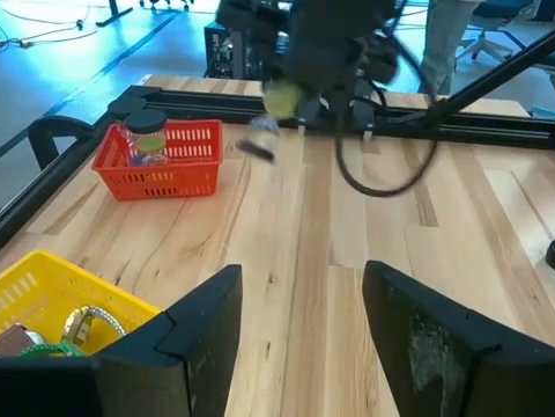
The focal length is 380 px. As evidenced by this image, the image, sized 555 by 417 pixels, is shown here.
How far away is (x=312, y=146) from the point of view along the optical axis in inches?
23.18

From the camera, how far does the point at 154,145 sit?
447 millimetres

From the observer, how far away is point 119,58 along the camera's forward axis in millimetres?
3302

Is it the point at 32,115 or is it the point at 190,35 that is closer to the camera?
the point at 32,115

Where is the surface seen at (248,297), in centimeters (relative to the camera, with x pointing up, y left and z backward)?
(-8.7, 2.9, -36.7)

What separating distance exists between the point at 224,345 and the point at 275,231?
360 millimetres

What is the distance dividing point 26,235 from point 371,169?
1.477ft

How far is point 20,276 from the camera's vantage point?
0.320 m

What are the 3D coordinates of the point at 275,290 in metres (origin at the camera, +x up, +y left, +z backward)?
(-0.082, 0.002, -0.376)

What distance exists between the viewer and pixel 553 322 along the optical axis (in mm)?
352

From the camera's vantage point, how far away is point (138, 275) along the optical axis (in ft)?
1.265

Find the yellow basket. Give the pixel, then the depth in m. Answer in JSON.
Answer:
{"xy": [5, 311], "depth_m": 0.313}

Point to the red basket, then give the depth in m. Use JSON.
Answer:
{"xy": [161, 162], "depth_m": 0.459}

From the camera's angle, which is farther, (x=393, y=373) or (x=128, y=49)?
(x=128, y=49)

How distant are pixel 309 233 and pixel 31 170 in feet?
6.864

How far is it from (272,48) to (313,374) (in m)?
0.282

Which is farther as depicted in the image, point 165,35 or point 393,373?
point 165,35

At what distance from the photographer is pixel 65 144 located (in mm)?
581

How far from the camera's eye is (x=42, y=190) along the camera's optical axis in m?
0.467
